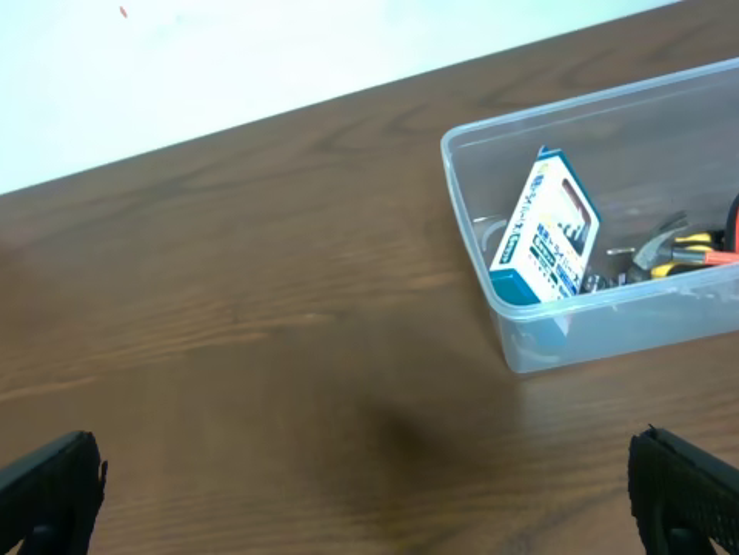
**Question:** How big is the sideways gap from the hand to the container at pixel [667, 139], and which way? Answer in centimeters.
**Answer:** Right 24.0 cm

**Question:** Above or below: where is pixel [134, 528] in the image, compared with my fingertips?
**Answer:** Below

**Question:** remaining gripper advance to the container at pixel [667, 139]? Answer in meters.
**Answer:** 0.357 m

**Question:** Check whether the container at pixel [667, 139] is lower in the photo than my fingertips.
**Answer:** No

